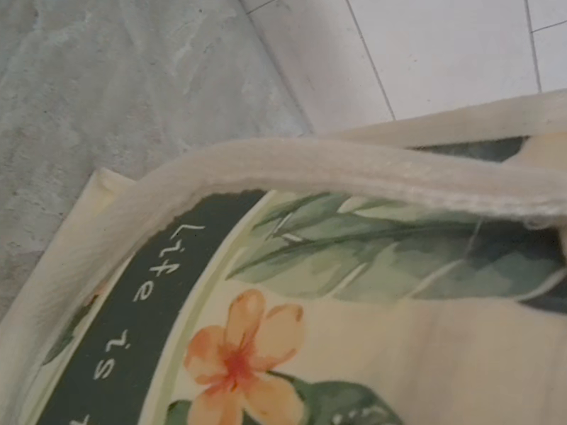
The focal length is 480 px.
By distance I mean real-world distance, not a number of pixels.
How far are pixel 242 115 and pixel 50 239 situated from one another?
0.193 meters

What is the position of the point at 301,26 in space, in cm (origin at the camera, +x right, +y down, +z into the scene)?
(1.3, -14.5, 44.2)

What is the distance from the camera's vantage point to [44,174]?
0.262m

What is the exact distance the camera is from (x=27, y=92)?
261mm

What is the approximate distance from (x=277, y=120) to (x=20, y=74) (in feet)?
0.747

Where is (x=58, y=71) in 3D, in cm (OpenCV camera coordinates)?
(-12.9, -7.3, 27.8)

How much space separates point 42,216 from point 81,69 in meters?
0.087

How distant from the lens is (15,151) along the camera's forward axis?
251mm

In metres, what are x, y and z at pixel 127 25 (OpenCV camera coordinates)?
(-0.101, -0.109, 0.320)

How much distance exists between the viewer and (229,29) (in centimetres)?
40.2

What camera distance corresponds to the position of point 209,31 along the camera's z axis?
1.257 ft

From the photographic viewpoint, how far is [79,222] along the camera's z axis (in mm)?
275

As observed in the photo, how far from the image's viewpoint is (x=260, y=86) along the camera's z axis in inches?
16.72

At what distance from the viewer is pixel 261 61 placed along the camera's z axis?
432 millimetres

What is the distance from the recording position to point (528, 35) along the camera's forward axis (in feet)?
1.301

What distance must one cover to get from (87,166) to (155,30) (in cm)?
10.8

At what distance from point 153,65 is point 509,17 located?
0.867 ft
